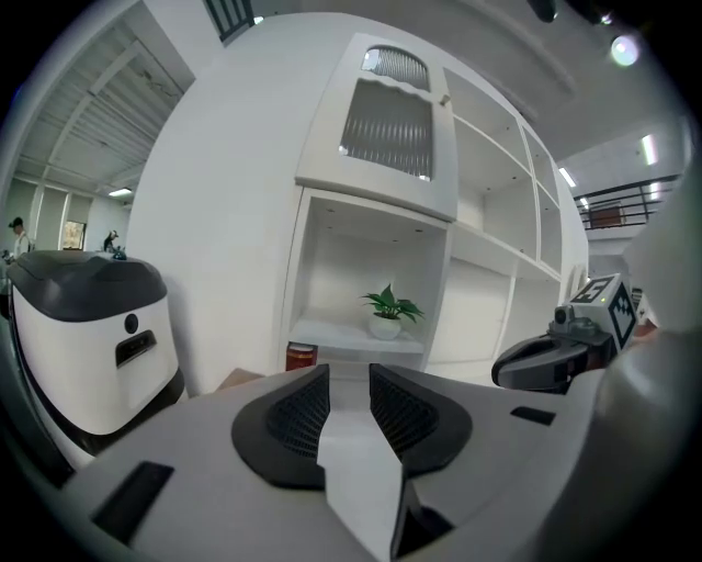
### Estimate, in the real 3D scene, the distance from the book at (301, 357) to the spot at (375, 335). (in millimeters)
139 mm

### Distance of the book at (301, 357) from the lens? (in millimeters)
253 mm

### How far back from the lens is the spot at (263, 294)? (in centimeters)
54.7 cm

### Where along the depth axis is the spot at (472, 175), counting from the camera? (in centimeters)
47.9 cm

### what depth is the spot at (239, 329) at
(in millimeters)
545 mm

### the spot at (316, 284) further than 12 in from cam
yep

